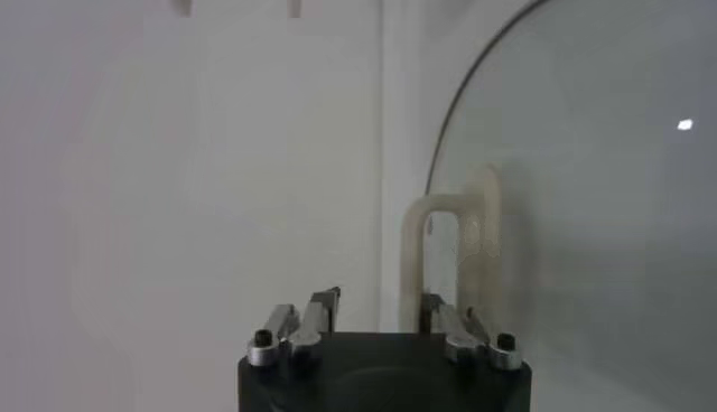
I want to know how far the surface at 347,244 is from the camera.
approx. 50.3 cm

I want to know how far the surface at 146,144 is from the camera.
approx. 47.2 cm

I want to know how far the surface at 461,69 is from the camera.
approx. 27.7 cm

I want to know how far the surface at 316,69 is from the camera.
approx. 50.4 cm

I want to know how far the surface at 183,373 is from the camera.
approx. 47.3 cm

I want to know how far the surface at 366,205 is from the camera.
approx. 50.7 cm

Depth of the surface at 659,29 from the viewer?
approx. 13.4 cm

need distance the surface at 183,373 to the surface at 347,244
approx. 26.9 cm

